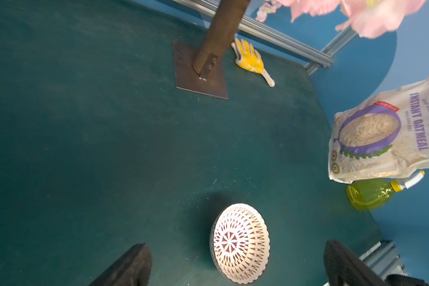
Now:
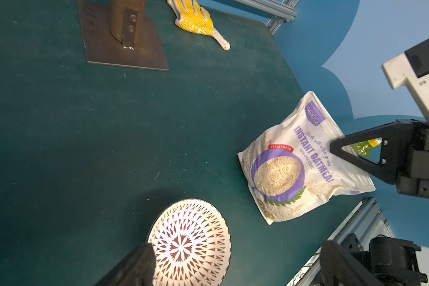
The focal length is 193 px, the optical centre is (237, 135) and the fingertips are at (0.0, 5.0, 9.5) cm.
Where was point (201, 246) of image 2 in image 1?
[244, 244]
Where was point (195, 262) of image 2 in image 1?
[238, 256]
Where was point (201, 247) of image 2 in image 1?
[243, 245]
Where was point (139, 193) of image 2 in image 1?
[202, 192]
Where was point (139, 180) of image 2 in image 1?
[203, 182]
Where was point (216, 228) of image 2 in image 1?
[258, 232]
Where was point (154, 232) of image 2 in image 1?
[215, 223]
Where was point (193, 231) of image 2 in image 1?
[239, 230]
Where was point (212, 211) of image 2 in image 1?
[256, 217]
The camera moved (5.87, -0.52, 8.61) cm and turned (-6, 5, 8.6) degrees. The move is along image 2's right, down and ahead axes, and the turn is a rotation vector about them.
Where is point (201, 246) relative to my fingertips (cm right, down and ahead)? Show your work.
Match in image 1: (244, 244)
Lens distortion: small
Corrected for the turn = (244, 244) rotated by (6, -5, -8.6) degrees = (241, 218)
Shift in x = 241 − 201 = 40 px
Pixels from centre = 241 − 237 = 4 px
Depth = (focal length × move right − pixels from centre × move ahead) / shift = (193 × 5.87 − 4 × 8.61) / 40 = (1132.91 − 34.44) / 40 = 1098.47 / 40 = 27.5 cm
Right of the camera ≈ -5.2 cm
Down from the camera ≈ 14.7 cm
Offset = (right, down, depth) − fingertips = (-5.2, 14.7, 27.5) − (0.0, 5.0, 9.5) = (-5.2, 9.7, 18.0) cm
Between the fingers? no
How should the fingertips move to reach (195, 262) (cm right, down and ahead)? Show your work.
Match in image 1: (238, 256)
Lens distortion: small
Corrected for the turn = (238, 256) rotated by (6, -5, -8.6) degrees = (237, 229)
Shift in x = 237 − 195 = 42 px
Pixels from centre = 237 − 237 = 0 px
Depth = (focal length × move right − pixels from centre × move ahead) / shift = (193 × 5.87 − 0 × 8.61) / 42 = (1132.91 − 0) / 42 = 1132.91 / 42 = 27.0 cm
Right of the camera ≈ -5.9 cm
Down from the camera ≈ 16.6 cm
Offset = (right, down, depth) − fingertips = (-5.9, 16.6, 27.0) − (0.0, 5.0, 9.5) = (-5.9, 11.6, 17.5) cm
Between the fingers? no
